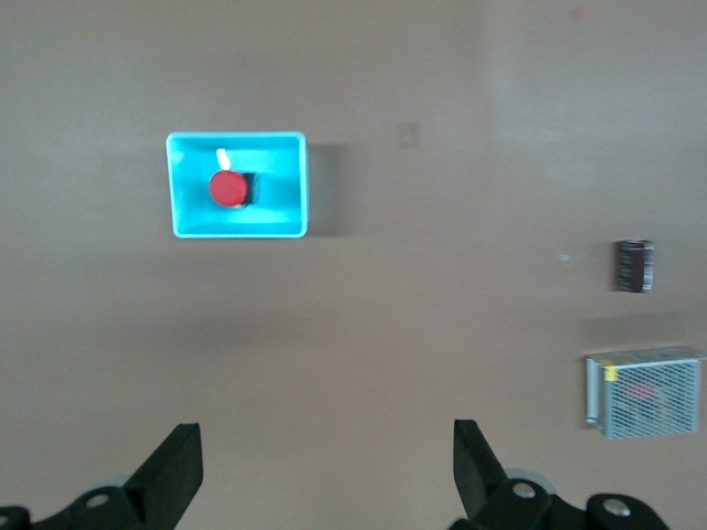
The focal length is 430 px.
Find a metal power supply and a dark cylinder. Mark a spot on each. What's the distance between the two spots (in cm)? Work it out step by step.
Metal power supply: at (643, 393), depth ≈ 52.5 cm
Dark cylinder: at (632, 266), depth ≈ 51.1 cm
Offset in the image plane ≈ 15.9 cm
Depth offset = 52.5 - 51.1 = 1.4 cm
Distance = √(offset in the image plane² + depth offset²) = √(15.9² + 1.4²) = 16.0 cm
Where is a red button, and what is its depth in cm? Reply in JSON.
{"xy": [229, 188], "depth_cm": 44.3}
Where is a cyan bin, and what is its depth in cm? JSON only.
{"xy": [288, 178], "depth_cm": 51.7}
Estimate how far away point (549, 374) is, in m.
0.558
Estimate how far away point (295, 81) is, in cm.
49.6
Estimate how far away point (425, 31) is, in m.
0.483
